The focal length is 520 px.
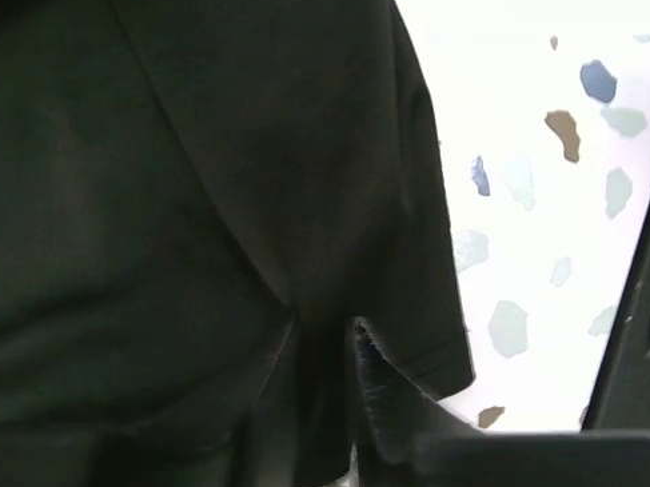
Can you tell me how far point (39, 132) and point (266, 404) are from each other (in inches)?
5.08

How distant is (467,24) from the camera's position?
17.4cm

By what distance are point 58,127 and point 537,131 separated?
15.6 cm

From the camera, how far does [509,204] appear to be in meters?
0.17

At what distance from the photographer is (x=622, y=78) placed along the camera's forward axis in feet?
0.57

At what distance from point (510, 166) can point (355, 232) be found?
0.196ft

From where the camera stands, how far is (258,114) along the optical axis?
16.3 centimetres

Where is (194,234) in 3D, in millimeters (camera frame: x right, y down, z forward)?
(-41, -3, 167)

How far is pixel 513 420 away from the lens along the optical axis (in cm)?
17.2

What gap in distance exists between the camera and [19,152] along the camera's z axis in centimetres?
16.6

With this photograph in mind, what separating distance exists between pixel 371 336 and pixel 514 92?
105 millimetres

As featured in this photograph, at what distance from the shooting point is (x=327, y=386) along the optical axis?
166 mm

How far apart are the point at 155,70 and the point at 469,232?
0.11m

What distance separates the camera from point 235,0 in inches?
6.41

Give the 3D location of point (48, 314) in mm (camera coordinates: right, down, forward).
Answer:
(-84, 22, 162)

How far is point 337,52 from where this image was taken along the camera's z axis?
16.2 cm

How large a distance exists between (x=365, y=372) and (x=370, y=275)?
6.8cm

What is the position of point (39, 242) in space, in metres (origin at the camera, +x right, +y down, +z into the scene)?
(-0.088, 0.000, 0.164)
